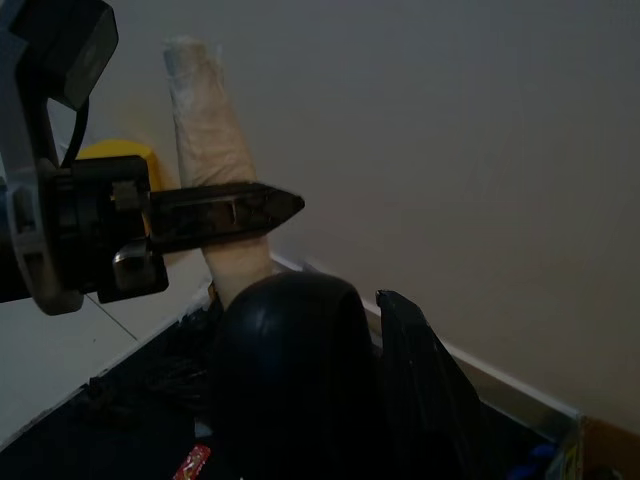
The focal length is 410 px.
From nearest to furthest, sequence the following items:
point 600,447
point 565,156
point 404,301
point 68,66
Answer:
point 404,301 → point 68,66 → point 565,156 → point 600,447

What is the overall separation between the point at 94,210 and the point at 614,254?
1.532 ft

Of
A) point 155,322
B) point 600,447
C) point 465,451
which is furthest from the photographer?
point 155,322

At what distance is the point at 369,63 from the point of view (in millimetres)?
472

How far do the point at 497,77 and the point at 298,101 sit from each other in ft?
0.902

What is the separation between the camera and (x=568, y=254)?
1.453 ft

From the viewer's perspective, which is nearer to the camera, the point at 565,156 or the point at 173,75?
the point at 173,75

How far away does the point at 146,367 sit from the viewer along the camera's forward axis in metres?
0.706

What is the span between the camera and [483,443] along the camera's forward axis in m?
0.067

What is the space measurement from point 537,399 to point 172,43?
25.20 inches

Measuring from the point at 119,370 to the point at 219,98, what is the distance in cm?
71.4

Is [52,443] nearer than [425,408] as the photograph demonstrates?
No

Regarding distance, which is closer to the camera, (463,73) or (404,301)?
(404,301)

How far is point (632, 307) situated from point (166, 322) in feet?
2.478

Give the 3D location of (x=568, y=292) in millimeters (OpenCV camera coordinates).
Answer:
(289, 68, 467)

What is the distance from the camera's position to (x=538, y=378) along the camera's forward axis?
1.854 feet

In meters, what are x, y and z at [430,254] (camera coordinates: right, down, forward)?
(0.157, 0.029, 0.573)

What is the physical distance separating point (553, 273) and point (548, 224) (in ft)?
0.215

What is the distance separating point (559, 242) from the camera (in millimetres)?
442

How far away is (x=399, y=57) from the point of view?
0.446m

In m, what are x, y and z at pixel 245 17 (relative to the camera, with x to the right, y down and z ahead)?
(-0.102, -0.296, 0.552)

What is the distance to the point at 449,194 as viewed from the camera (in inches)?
19.69

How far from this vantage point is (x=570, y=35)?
13.36 inches
